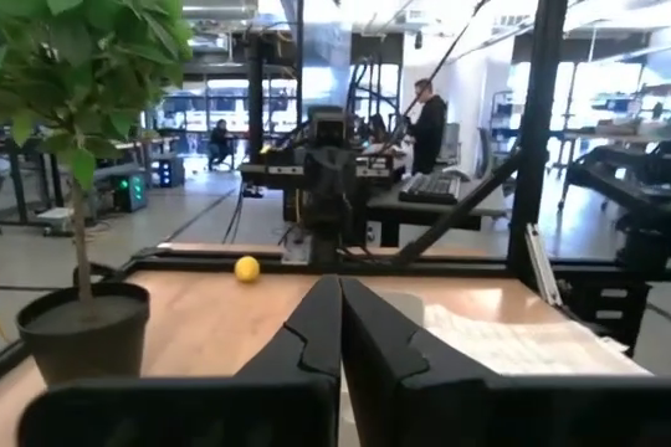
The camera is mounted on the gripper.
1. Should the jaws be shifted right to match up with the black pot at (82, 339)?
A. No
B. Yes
A.
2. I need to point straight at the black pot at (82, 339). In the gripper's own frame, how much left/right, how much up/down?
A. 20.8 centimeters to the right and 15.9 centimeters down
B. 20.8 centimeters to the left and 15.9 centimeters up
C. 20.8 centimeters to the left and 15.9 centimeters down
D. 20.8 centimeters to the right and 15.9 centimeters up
C.
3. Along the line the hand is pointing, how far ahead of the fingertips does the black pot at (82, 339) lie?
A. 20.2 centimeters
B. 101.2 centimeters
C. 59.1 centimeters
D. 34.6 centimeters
A.
